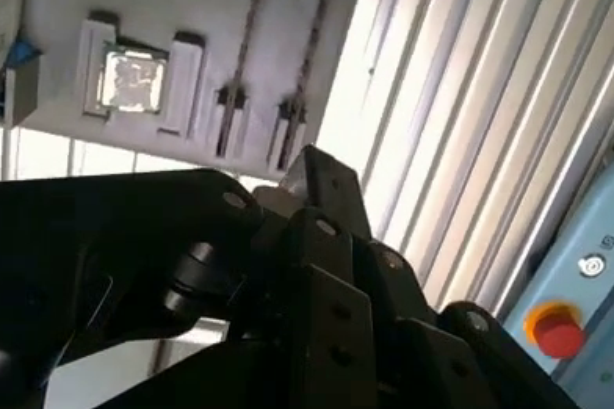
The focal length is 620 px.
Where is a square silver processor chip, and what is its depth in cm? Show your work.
Pixel: (132, 86)
Edge pixels: (128, 111), (136, 49)
Size in the image = sqrt((136 - 128)^2 + (111 - 49)^2) = 63 px
Physical size ≈ 3.5 cm
Distance from the camera = focal length * physical size / size in the image = 620 * 3.5 / 63 = 34.4 cm
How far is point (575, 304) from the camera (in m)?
0.399
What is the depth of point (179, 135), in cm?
36.0
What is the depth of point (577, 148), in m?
0.386
